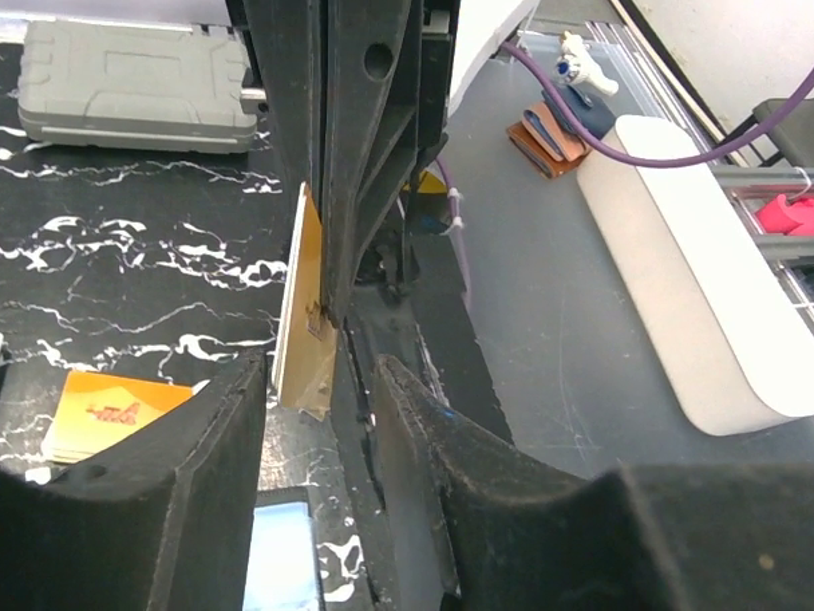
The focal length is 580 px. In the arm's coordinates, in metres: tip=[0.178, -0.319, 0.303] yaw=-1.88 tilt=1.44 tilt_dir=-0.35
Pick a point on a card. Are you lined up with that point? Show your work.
Card: at (305, 332)
Going straight down, the gripper lands at: (306, 379)
Error right in the image ≈ -0.001 m
Error up in the image ≈ 0.012 m
Image right, in the arm's axes = (cos(yaw), sin(yaw)) = (cos(-1.88), sin(-1.88)) = (-0.304, -0.953)
Image up, in the arm's axes = (-sin(yaw), cos(yaw)) = (0.953, -0.304)
Move = error right × image right + error up × image up = -0.001 × (-0.304, -0.953) + 0.012 × (0.953, -0.304) = (0.012, -0.003) m
Target = tip + move = (0.178, -0.319) + (0.012, -0.003) = (0.190, -0.322) m
Length of the move = √(0.012² + (-0.003)²) = 0.012 m
Lined up (within 0.02 m)? 0.012 < 0.02, so yes
